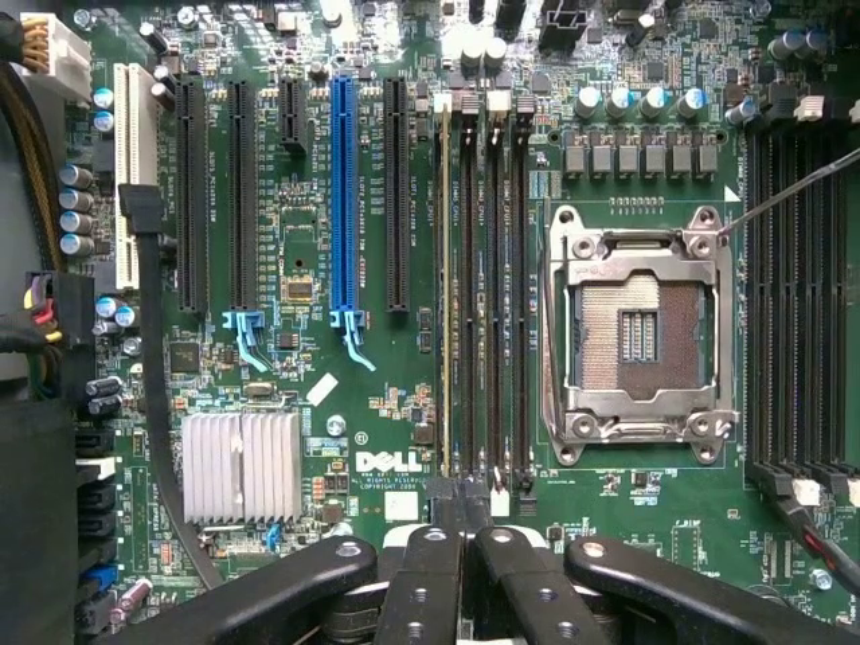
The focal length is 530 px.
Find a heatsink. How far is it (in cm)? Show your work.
Location: (243, 465)
Opposite edges: (182, 468), (299, 466)
Span in pixels = sqrt((299 - 182)^2 + (468 - 466)^2) = 117 px
Physical span: about 4.5 cm
Distance from the camera = focal length * physical span / span in pixels = 530 * 4.5 / 117 = 20.4 cm
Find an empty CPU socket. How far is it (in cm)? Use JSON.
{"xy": [644, 329], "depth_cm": 20.8}
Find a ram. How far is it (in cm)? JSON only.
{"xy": [446, 282], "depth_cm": 20.4}
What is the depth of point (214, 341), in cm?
21.3
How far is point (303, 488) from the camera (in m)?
0.213
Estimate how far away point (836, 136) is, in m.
0.204
